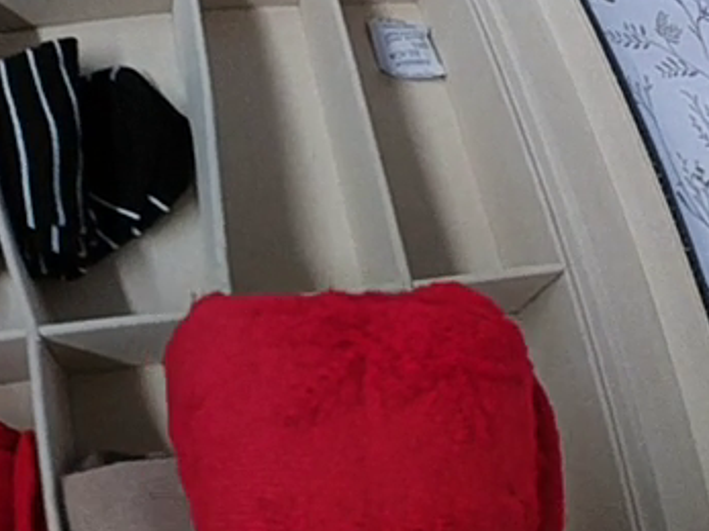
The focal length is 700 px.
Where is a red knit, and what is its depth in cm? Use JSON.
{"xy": [366, 442], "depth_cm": 7.3}
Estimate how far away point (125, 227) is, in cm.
24.3
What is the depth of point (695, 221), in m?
0.32
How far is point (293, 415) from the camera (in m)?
0.07
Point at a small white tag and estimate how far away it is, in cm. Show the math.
Pixel: (401, 45)
Opposite edges: (374, 49), (434, 49)
Apparent span = 434 − 374 = 60 px
True span ≈ 2.8 cm
Depth = focal length × true span ÷ apparent span = 700 × 2.8 ÷ 60 = 32.7 cm
